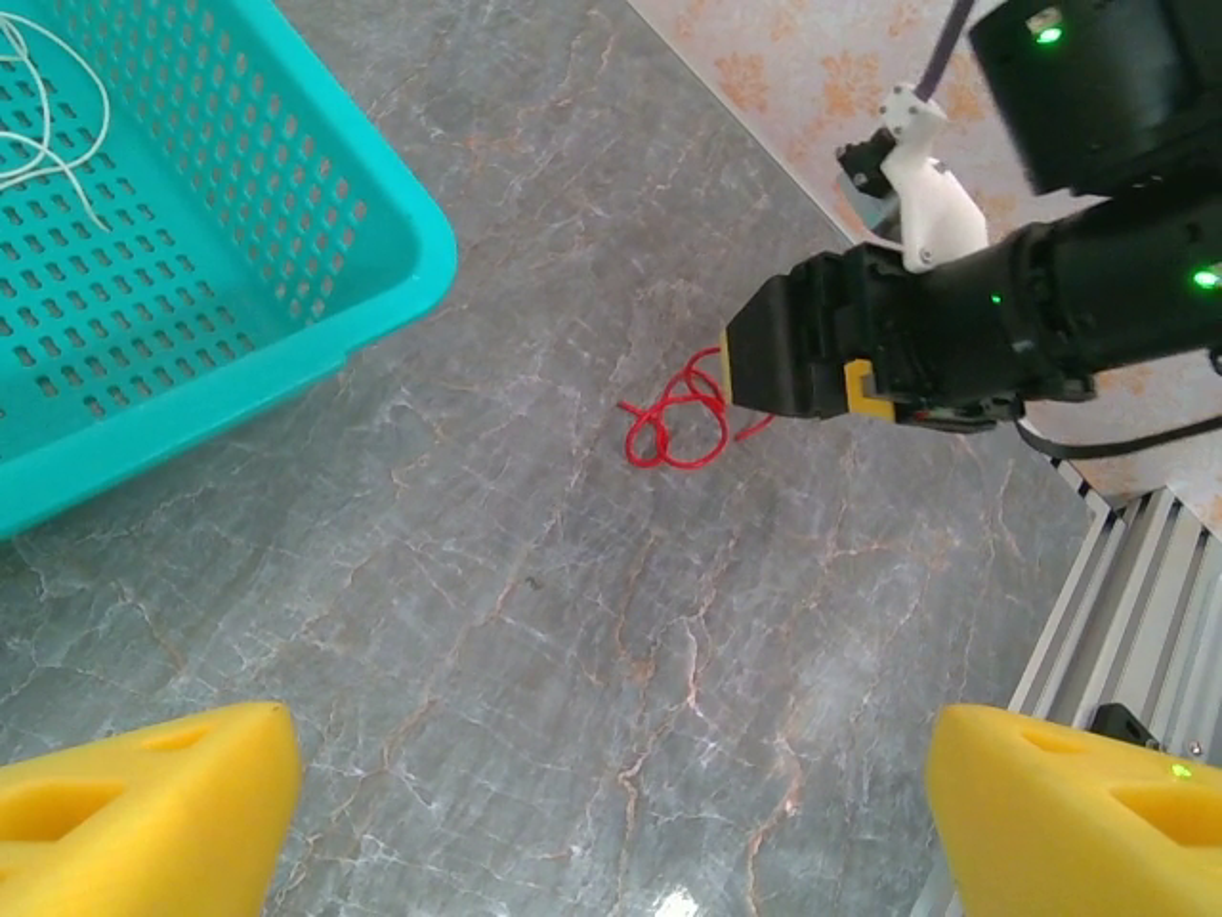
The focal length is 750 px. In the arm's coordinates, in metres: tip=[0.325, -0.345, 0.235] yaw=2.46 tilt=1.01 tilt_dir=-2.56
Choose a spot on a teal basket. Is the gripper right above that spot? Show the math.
Teal basket: pixel (273, 239)
Going straight down, the gripper lands at: (358, 817)
Error right in the picture ~ -0.072 m
Error up in the picture ~ 0.212 m
Picture right, in the arm's axes = (cos(yaw), sin(yaw)) = (cos(2.46), sin(2.46)) = (-0.777, 0.630)
Picture up, in the arm's axes = (-sin(yaw), cos(yaw)) = (-0.630, -0.777)
Move = error right * picture right + error up * picture up = -0.072 * (-0.777, 0.630) + 0.212 * (-0.630, -0.777) = (-0.078, -0.210) m
Goal = tip + move = (0.325, -0.345) + (-0.078, -0.210) = (0.247, -0.555) m
Distance to move = sqrt((-0.078)**2 + (-0.210)**2) = 0.224 m
Lined up (within 0.02 m)? 0.224 >= 0.02, so no
